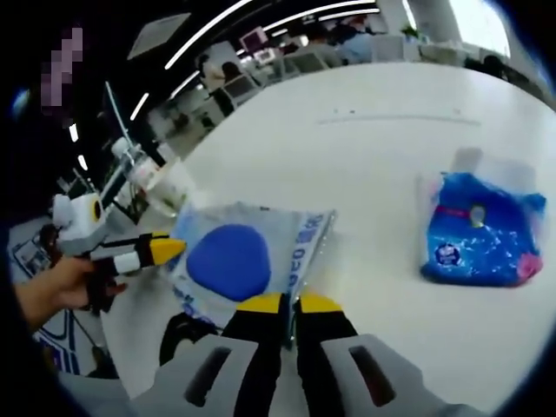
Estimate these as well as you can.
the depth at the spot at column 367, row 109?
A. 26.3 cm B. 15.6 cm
A
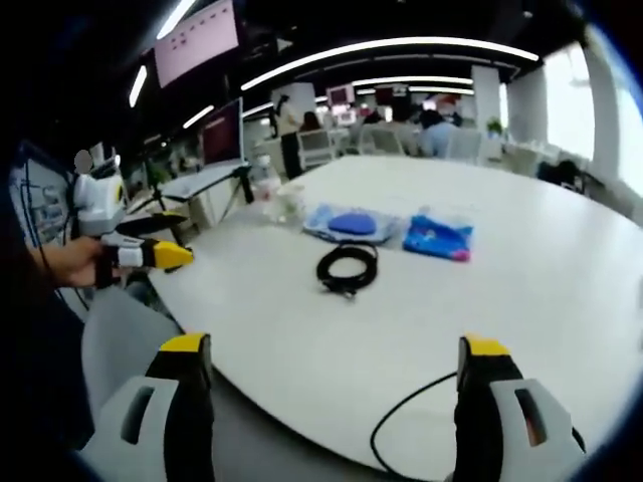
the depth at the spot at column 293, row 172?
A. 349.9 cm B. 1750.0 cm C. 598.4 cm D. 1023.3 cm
A
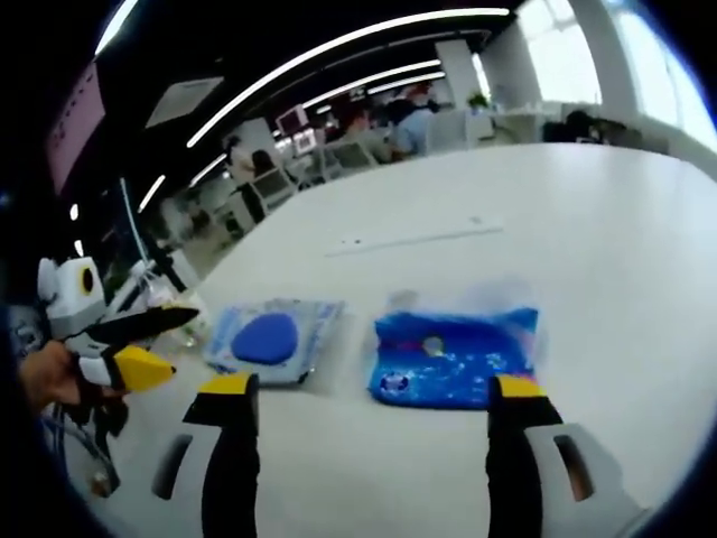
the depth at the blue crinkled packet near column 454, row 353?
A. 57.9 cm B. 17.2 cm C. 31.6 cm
B
